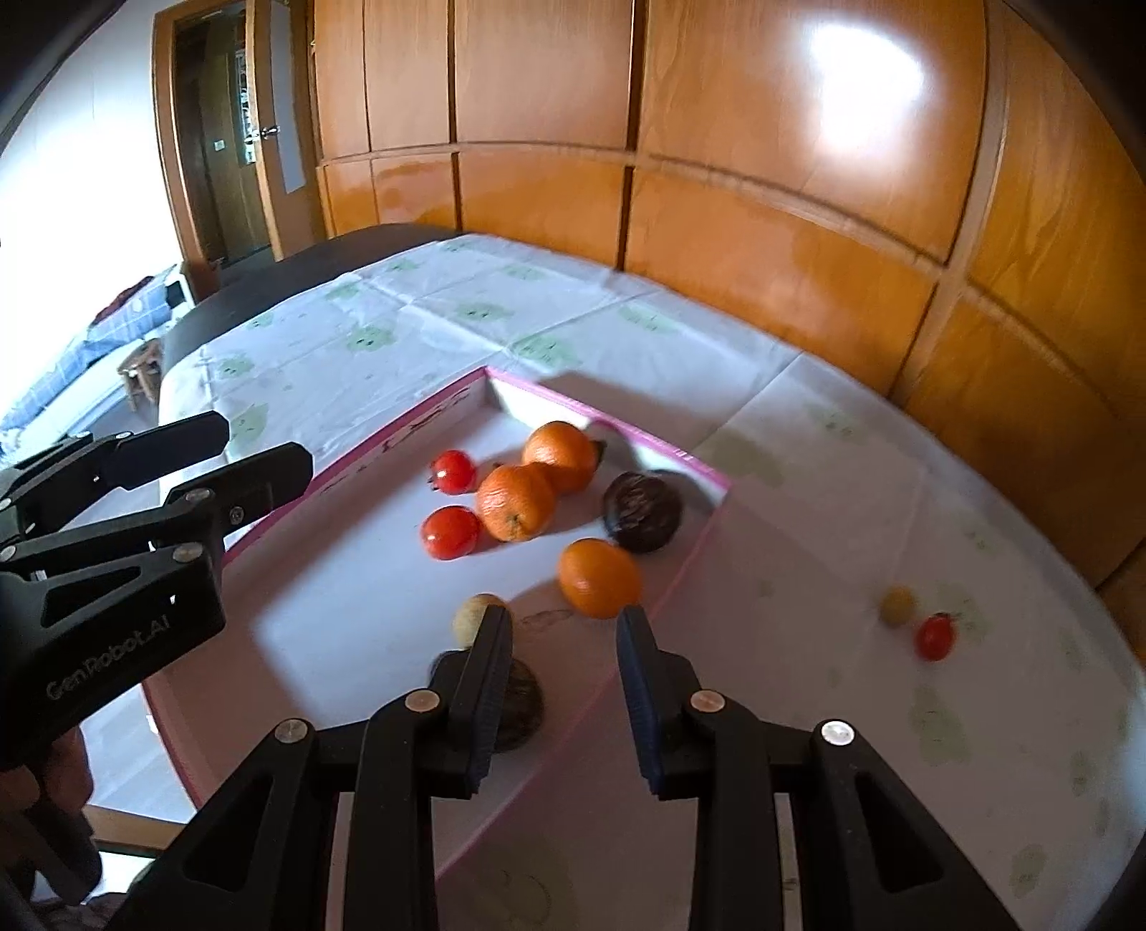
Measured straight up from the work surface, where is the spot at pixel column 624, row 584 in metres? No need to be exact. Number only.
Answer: 0.03
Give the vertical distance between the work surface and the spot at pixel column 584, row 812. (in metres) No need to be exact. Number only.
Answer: 0.00
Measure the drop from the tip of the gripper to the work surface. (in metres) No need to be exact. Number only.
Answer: 0.07
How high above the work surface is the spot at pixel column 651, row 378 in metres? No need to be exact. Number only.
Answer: 0.00
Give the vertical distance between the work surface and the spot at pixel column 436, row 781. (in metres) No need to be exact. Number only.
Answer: 0.12
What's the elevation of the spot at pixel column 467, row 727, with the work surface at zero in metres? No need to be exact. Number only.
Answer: 0.12
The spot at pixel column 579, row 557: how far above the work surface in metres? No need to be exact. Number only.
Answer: 0.03
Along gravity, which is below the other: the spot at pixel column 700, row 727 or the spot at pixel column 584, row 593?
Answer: spot at pixel column 584, row 593
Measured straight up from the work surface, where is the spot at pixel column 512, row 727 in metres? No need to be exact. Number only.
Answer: 0.03
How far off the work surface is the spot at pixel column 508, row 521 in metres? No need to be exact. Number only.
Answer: 0.03
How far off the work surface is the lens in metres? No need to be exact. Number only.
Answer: 0.20
